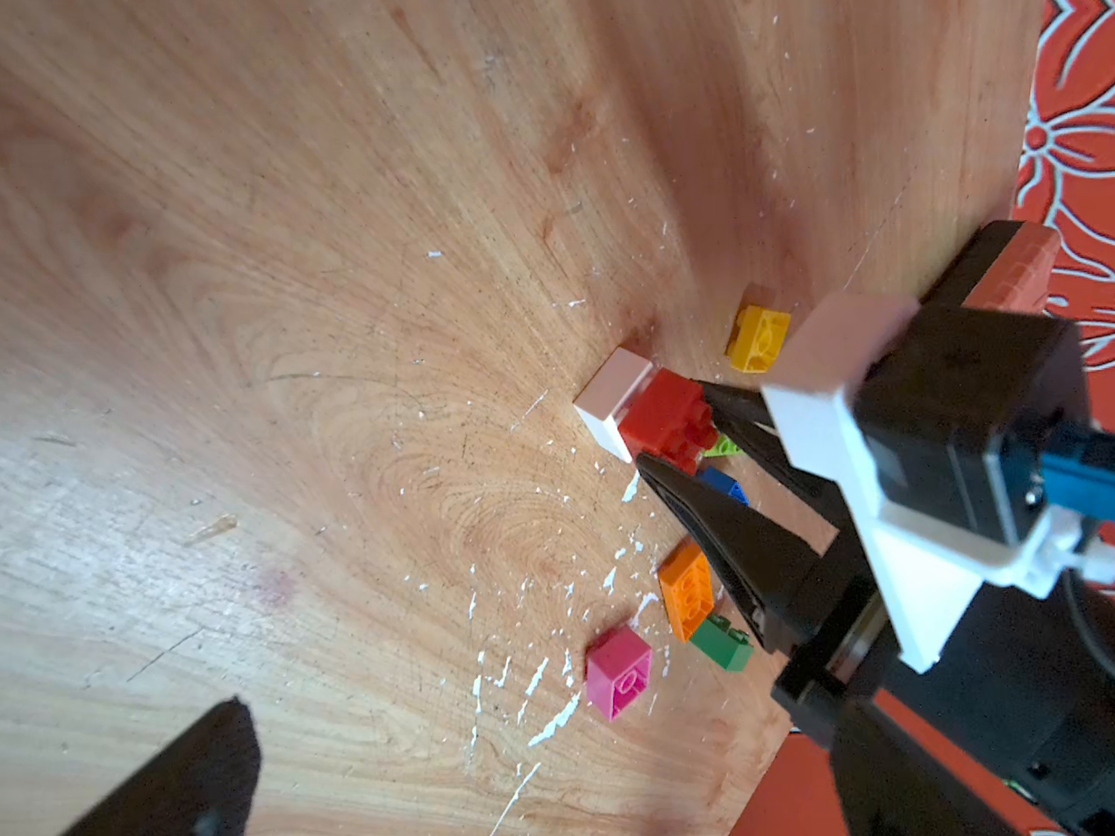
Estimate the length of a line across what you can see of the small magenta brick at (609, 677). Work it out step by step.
Physical size ≈ 4.2 cm
Edges: (588, 698), (645, 642)
Apparent size = sqrt((645 - 588)^2 + (698 - 642)^2) = 80 px
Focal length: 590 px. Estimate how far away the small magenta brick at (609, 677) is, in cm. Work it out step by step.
Distance from the camera = focal length * physical size / apparent size = 590 * 4.2 / 80 = 31.0 cm
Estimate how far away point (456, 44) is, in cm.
16.3
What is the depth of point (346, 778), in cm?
23.5
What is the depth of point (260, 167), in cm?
14.2
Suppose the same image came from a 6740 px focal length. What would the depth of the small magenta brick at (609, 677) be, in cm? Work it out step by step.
Distance from the camera = focal length * physical size / apparent size = 6740 * 4.2 / 80 = 353.9 cm
